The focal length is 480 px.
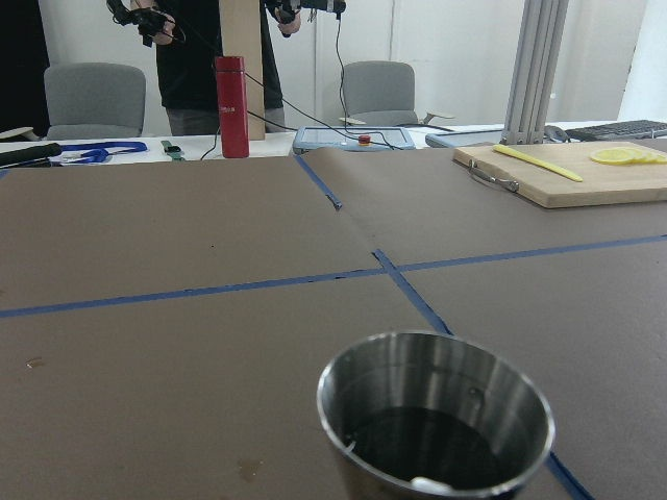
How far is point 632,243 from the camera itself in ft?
1.553

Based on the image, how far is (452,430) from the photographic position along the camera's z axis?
12.1cm

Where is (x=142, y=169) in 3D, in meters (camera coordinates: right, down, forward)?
(-0.269, -0.117, 0.680)

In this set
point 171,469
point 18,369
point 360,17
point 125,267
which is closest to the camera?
point 171,469

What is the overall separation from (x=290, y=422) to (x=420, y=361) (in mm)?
153

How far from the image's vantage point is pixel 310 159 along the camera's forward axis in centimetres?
73.3

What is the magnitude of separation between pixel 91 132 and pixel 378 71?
1383 mm

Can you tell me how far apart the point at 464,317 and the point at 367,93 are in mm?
2288

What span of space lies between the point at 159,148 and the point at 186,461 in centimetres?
112.5

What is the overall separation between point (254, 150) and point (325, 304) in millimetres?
945

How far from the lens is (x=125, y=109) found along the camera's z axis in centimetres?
200.4

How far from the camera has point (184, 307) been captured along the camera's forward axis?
13.93 inches

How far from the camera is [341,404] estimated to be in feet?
0.370

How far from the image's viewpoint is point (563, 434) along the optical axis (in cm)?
25.0

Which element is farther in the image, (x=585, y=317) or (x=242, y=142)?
(x=242, y=142)

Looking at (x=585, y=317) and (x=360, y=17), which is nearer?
(x=585, y=317)

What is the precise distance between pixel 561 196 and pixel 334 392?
522 mm

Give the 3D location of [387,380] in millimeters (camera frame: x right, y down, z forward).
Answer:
(13, 32, 122)

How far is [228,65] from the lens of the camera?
3.458 feet

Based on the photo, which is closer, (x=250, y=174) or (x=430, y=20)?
(x=250, y=174)

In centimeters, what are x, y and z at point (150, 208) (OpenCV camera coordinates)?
(-20.4, -4.9, 53.9)

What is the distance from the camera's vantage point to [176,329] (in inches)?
12.95

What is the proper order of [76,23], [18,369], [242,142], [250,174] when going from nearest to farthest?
[18,369]
[250,174]
[242,142]
[76,23]
